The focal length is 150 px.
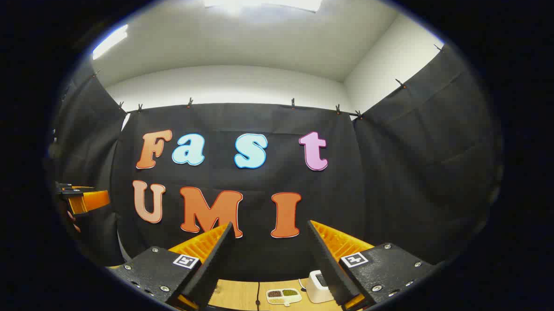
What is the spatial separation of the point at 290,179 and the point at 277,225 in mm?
268

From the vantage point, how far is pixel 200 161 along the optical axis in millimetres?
710

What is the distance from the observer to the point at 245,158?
74.8 centimetres

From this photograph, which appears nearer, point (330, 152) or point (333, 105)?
point (330, 152)

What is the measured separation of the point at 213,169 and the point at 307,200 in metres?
0.505

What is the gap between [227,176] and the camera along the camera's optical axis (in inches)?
27.46

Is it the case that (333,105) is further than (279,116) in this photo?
Yes

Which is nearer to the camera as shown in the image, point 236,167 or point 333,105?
point 236,167

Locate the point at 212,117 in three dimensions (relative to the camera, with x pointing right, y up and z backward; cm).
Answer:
(-40.3, 27.8, -85.7)

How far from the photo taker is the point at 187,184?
64.7 centimetres

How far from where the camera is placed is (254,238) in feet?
1.982

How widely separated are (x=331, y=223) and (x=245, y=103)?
0.984 metres

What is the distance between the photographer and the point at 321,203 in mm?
711

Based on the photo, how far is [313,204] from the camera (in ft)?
2.314

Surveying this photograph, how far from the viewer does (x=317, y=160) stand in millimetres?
796

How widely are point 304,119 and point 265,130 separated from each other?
280 mm

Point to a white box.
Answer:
(317,284)

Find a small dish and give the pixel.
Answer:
(284, 295)

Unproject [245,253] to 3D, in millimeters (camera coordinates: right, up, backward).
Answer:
(-148, -541, -568)
